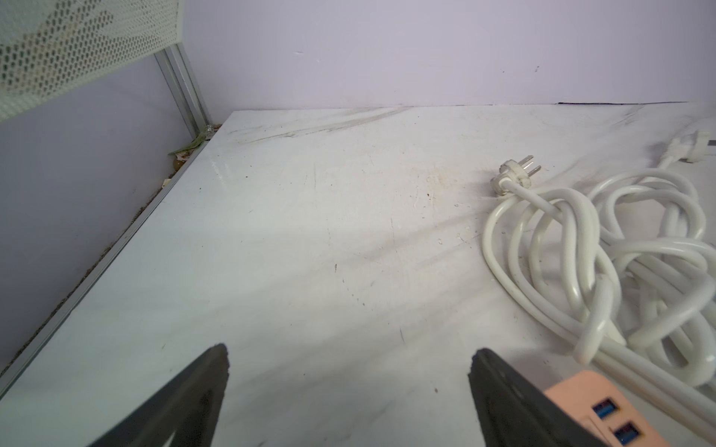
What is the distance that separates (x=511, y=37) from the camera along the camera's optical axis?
0.357 meters

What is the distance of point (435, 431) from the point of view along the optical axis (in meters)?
0.137

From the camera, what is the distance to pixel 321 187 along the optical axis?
11.22 inches

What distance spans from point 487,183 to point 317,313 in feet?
0.742

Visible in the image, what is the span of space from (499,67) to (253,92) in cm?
39.1

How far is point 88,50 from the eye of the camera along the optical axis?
0.503 feet

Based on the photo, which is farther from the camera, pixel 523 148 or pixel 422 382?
pixel 523 148

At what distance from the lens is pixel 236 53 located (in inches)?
14.94

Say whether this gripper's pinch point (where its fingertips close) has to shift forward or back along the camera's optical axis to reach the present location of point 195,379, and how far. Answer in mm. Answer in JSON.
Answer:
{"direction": "back", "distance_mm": 19}

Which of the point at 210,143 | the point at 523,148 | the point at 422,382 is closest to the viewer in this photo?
the point at 422,382

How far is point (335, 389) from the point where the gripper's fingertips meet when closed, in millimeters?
74

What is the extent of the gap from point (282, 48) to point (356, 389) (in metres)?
0.416

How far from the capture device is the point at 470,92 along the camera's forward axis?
1.334 feet

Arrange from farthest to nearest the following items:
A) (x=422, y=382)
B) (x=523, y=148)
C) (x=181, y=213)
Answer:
1. (x=523, y=148)
2. (x=181, y=213)
3. (x=422, y=382)

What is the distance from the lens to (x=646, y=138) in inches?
13.42

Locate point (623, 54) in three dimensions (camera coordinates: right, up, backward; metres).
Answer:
(0.396, 0.227, -0.365)

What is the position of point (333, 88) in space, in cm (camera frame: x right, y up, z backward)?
(-3.1, 20.1, -40.9)

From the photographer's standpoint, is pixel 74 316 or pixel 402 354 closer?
pixel 402 354

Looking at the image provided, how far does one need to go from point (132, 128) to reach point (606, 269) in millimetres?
493

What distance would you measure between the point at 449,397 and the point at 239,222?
221 millimetres

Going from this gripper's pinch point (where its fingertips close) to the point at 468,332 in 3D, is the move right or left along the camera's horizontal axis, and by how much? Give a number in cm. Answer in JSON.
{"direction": "right", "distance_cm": 7.9}

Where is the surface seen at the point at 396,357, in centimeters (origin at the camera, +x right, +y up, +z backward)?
(2.8, -8.4, -16.3)

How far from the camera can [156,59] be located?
35.7 centimetres

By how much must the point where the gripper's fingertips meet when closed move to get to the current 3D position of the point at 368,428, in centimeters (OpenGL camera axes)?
(0.9, -5.8, -4.4)

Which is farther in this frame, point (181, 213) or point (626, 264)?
point (181, 213)

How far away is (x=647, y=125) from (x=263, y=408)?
1.894ft

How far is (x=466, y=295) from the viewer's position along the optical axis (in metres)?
0.191
